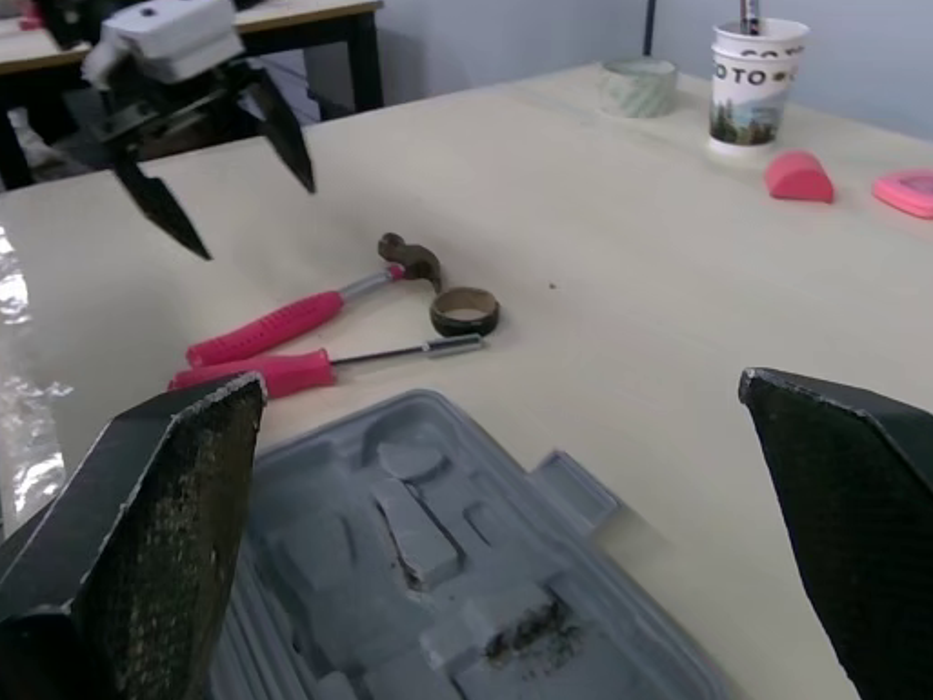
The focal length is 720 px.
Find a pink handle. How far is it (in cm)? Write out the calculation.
Pixel: (302, 315)
Edges: (189, 365), (342, 300)
Apparent span = sqrt((342 - 189)^2 + (365 - 300)^2) = 166 px
True span ≈ 9.6 cm
Distance = focal length * true span / apparent span = 720 * 9.6 / 166 = 41.6 cm
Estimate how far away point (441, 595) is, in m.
0.27
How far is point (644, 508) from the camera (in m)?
0.30
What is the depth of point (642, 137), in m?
0.68
